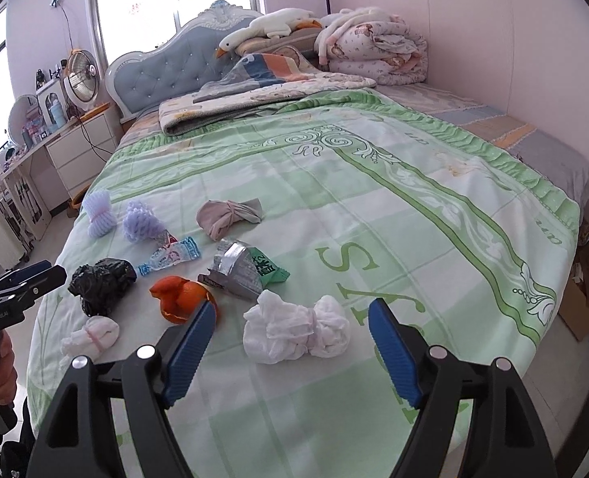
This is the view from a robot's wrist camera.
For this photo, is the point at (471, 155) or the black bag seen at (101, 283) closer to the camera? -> black bag seen at (101, 283)
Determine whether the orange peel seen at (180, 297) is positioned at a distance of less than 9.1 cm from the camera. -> No.
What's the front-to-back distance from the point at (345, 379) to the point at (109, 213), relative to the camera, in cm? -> 16.0
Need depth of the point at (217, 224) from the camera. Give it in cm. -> 28.6
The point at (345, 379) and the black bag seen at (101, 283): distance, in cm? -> 25.2
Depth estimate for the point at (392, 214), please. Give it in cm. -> 30.3
